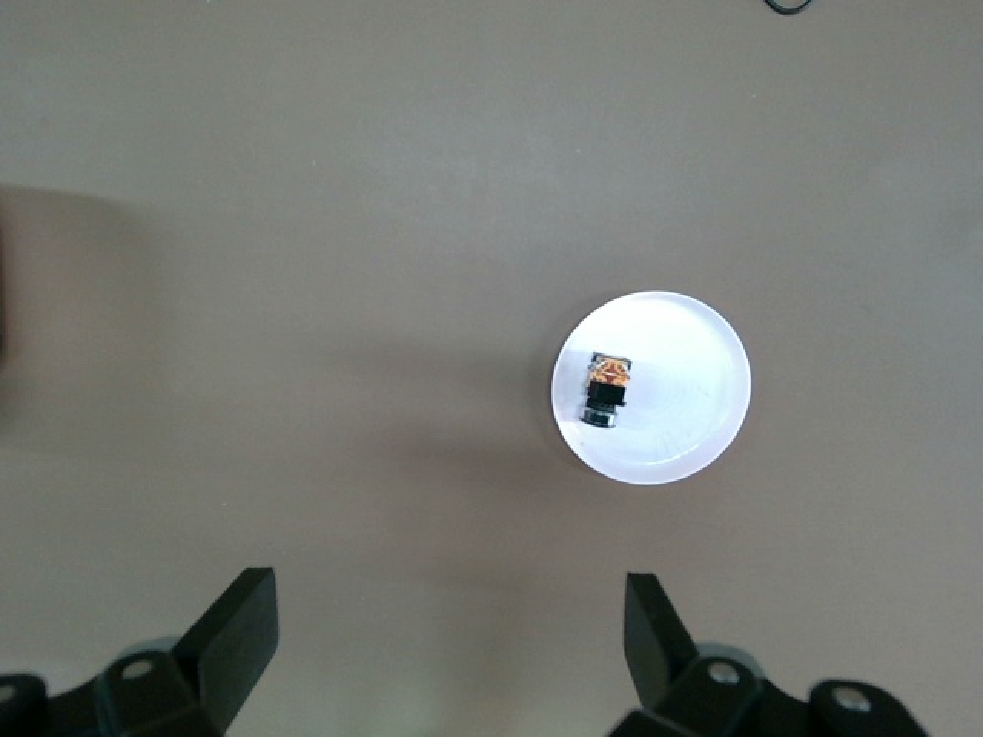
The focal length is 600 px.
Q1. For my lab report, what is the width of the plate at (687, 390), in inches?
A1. 7.3 in.

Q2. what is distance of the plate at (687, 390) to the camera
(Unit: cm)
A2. 56.6 cm.

